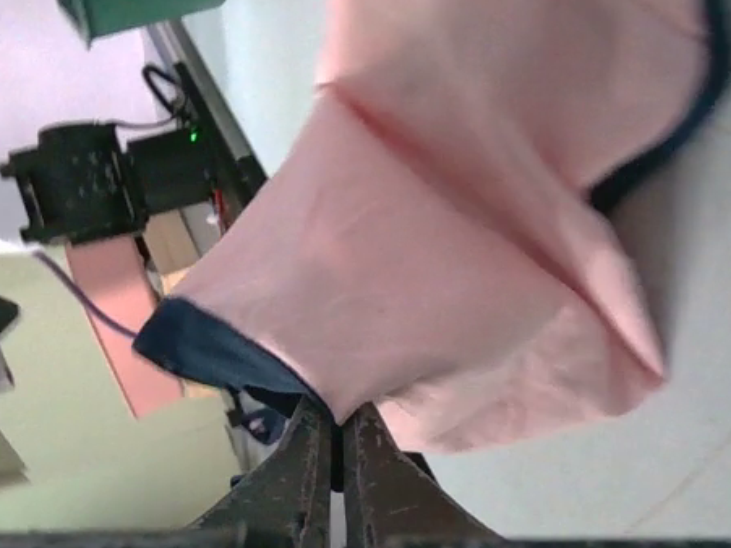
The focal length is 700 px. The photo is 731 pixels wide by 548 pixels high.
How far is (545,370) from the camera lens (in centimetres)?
14.9

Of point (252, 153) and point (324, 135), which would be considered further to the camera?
point (252, 153)

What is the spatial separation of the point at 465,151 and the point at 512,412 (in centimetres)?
5.9

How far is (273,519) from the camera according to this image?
0.078 m

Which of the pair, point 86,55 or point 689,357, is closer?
point 689,357

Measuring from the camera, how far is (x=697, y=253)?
140 mm

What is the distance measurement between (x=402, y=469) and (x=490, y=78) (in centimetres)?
8.3

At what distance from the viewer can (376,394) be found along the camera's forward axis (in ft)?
0.430

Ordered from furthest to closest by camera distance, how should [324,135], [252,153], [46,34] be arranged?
[46,34] → [252,153] → [324,135]

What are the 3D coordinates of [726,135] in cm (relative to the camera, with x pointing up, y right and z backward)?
(2.4, 6.4, -12.7)

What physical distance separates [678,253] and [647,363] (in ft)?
0.081

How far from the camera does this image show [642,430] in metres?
0.171

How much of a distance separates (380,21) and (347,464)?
103mm

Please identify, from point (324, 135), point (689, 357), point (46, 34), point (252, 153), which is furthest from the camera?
point (46, 34)

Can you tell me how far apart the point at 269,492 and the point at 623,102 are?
9.3cm

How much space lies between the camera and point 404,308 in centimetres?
14.1

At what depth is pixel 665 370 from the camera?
6.16 inches

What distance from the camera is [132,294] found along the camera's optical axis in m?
0.902

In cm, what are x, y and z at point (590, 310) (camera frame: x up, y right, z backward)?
(-0.8, 4.7, -14.6)

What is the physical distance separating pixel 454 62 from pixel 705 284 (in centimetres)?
6.8

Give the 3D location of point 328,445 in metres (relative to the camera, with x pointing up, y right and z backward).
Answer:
(-0.027, -0.006, -0.109)

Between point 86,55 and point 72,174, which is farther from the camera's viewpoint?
point 86,55

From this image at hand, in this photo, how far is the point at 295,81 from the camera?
344 mm
